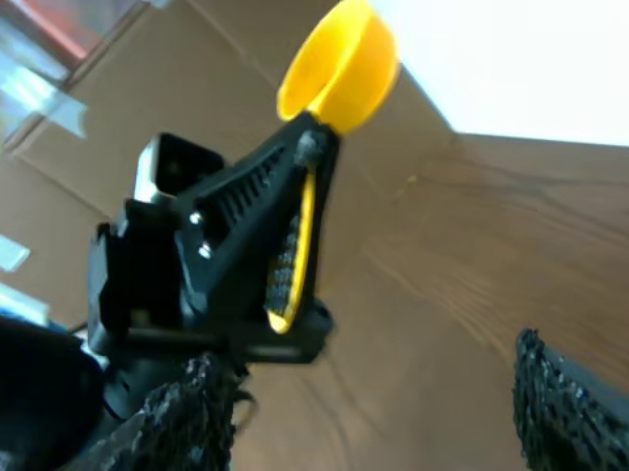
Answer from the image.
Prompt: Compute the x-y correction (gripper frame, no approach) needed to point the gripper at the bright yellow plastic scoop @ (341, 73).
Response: 0.6 cm left and 5.9 cm up

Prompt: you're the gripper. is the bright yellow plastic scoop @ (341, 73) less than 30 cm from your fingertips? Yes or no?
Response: yes

